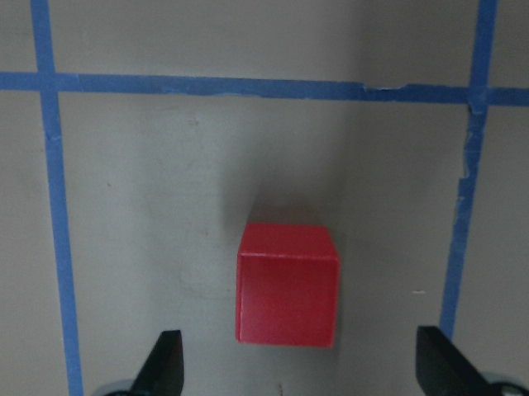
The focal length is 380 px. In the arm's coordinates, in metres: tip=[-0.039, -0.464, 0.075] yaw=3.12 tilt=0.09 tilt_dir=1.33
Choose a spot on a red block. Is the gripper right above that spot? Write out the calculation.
Red block: at (287, 261)
Where the gripper would land: (294, 309)
Error right in the image: about -0.004 m
Error up in the image: about 0.024 m
Image right, in the arm's axes = (cos(yaw), sin(yaw)) = (cos(3.12), sin(3.12)) = (-1.000, 0.022)
Image up, in the arm's axes = (-sin(yaw), cos(yaw)) = (-0.022, -1.000)
Move = error right * image right + error up * image up = -0.004 * (-1.000, 0.022) + 0.024 * (-0.022, -1.000) = (0.003, -0.024) m
Goal = tip + move = (-0.039, -0.464) + (0.003, -0.024) = (-0.036, -0.488) m
Distance to move = sqrt(0.003^2 + (-0.024)^2) = 0.024 m
Lined up (within 0.02 m)? 0.024 >= 0.02, so no
